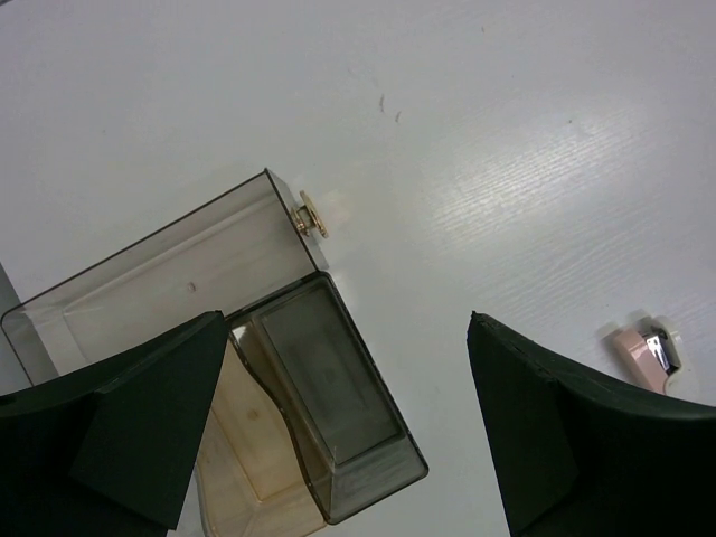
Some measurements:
[request] Estimate the camera's range to the point at <100, 394>.
[reply] 8.0 cm
[request] Estimate the camera's range to the point at <368, 349>.
[reply] 35.8 cm
[request] Estimate the camera's range to the point at <279, 44>.
[reply] 35.3 cm
[request] Estimate the camera's range to the point at <480, 288>.
[reply] 35.5 cm
[request] Estimate the camera's range to the point at <618, 261>.
[reply] 35.1 cm
[request] Estimate the camera's range to the point at <562, 63>.
[reply] 34.6 cm
[request] How far do you reckon the point at <618, 261> is from the point at <100, 394>?
[reply] 37.3 cm
[request] Depth of the point at <276, 359> from the viewer?
[reply] 36.1 cm
